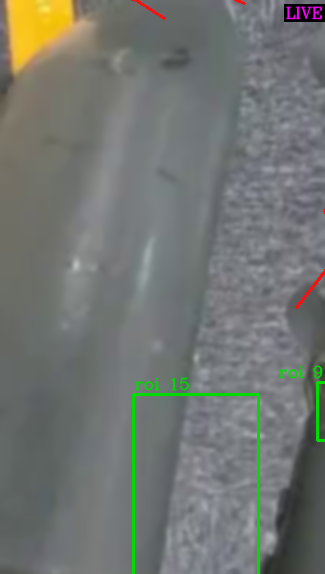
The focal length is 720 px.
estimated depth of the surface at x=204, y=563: 0.920 m
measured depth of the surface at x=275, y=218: 0.712 m
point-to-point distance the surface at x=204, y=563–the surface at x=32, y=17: 0.670 m
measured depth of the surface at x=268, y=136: 0.678 m
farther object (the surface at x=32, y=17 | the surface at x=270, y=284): the surface at x=270, y=284
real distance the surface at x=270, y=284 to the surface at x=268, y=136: 0.156 m
